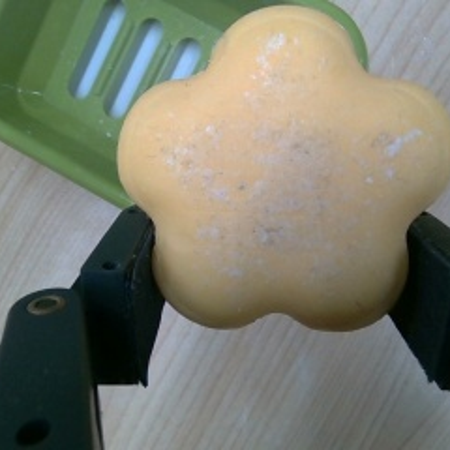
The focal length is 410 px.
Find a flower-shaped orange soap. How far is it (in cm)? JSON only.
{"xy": [287, 152], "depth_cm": 7.0}
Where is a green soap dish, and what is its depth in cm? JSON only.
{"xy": [66, 57], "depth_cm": 15.5}
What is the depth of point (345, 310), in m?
0.078
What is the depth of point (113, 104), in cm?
15.4
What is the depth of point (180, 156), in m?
0.072
